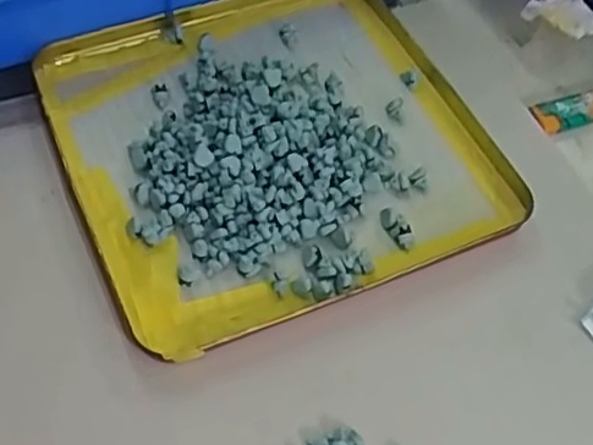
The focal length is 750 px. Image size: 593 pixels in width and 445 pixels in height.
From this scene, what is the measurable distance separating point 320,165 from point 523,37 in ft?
0.692

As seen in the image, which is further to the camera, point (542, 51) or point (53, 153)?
point (542, 51)

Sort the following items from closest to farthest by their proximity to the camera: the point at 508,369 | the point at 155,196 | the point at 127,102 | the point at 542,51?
the point at 508,369
the point at 155,196
the point at 127,102
the point at 542,51

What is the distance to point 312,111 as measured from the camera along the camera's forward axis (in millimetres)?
468

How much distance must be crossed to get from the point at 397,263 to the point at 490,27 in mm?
237

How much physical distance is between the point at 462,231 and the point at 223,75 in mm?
186

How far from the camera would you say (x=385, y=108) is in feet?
1.578

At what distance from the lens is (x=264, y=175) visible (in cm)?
43.0

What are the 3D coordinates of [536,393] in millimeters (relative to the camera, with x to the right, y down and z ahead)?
(121, 86, 379)

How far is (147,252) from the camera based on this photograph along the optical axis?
409mm

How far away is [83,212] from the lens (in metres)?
0.401

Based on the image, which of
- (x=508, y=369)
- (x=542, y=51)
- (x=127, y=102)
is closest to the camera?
(x=508, y=369)

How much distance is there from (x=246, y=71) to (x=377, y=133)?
9.7 cm

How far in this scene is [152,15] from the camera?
1.675 ft

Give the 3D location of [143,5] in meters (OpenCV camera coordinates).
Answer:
(-0.101, -0.143, 0.499)

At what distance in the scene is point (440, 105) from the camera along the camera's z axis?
48.6 centimetres

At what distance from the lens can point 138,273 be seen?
1.313ft

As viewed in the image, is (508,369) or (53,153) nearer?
(508,369)

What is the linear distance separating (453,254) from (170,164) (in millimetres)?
169

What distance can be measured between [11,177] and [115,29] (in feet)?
0.410

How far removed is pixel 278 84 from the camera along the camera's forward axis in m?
0.479

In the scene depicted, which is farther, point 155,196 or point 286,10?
point 286,10

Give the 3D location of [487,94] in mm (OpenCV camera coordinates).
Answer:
(126, -85, 505)
